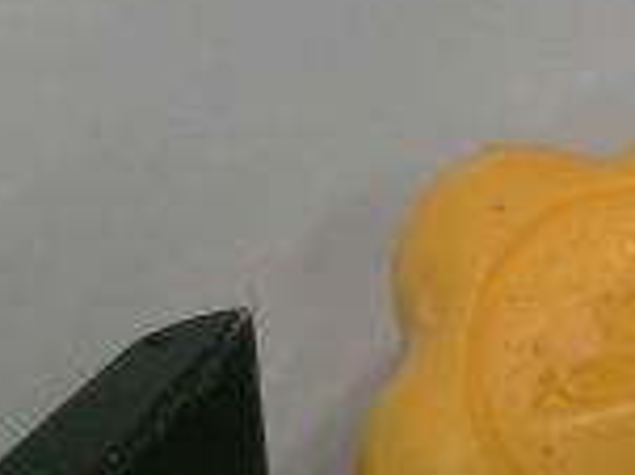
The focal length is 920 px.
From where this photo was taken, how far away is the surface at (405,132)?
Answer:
about 139 millimeters
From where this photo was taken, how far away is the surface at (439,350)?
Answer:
about 91 millimeters
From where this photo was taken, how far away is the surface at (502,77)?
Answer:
about 140 millimeters
